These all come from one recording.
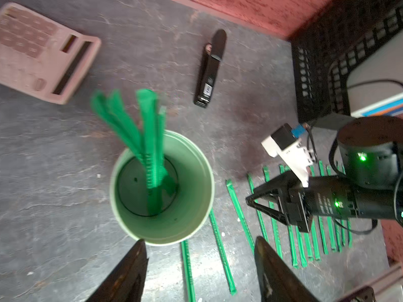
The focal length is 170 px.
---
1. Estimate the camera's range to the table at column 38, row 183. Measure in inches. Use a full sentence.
The depth of the table at column 38, row 183 is 10 inches.
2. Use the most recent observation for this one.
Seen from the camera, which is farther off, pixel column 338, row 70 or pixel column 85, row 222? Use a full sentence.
Out of pixel column 338, row 70 and pixel column 85, row 222, the one further from the camera is pixel column 338, row 70.
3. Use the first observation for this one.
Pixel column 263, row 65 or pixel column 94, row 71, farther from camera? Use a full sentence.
From the camera's viewpoint, the farther of pixel column 263, row 65 and pixel column 94, row 71 is pixel column 263, row 65.
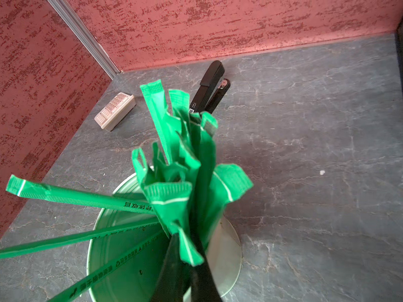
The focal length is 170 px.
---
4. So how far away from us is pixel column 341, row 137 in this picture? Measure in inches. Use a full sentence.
Pixel column 341, row 137 is at a depth of 11 inches.
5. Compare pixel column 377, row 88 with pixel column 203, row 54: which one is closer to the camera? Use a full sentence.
Looking at pixel column 377, row 88 and pixel column 203, row 54, the camera sits closer to pixel column 377, row 88.
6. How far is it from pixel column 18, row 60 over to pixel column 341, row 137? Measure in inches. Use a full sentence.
Going straight from pixel column 18, row 60 to pixel column 341, row 137 covers 30 inches.
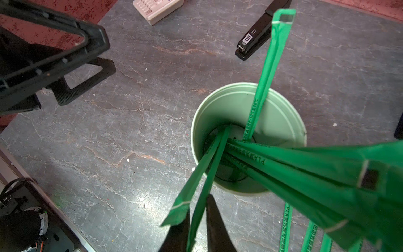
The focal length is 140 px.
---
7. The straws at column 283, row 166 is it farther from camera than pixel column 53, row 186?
no
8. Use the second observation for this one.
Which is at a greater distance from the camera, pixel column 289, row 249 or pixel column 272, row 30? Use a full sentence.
Between pixel column 289, row 249 and pixel column 272, row 30, the greater distance from the camera belongs to pixel column 272, row 30.
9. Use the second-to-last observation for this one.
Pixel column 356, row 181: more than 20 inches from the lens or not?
no
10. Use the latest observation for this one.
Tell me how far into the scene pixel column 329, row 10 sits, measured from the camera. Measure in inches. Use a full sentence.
Along the camera's viewing axis, pixel column 329, row 10 is 14 inches out.
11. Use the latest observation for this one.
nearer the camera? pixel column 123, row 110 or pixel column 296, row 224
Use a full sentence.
Comparing pixel column 123, row 110 with pixel column 296, row 224, the nearer to the camera is pixel column 296, row 224.
